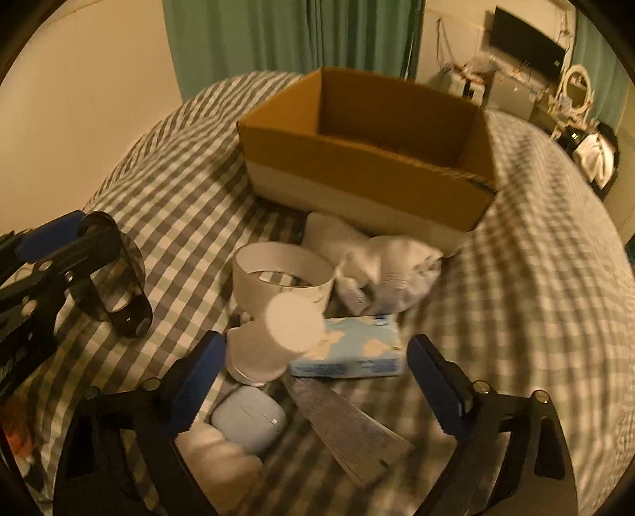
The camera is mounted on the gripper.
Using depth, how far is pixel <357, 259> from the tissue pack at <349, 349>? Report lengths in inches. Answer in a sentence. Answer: Taking depth into account, pixel <357, 259> and the tissue pack at <349, 349> are 2.7 inches apart.
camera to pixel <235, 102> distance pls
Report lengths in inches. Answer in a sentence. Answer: The image puts pixel <235, 102> at a depth of 11.7 inches.
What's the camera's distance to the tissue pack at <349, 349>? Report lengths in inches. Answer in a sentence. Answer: Along the camera's viewing axis, the tissue pack at <349, 349> is 5.6 inches out.
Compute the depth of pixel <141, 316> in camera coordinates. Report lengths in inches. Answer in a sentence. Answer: From the lens, pixel <141, 316> is about 4.8 inches away.
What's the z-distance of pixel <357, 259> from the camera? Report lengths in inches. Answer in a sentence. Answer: Pixel <357, 259> appears at a camera distance of 7.1 inches.
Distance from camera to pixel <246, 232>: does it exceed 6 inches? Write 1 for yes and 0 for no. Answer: 1
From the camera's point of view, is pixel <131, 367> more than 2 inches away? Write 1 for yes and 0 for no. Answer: 1
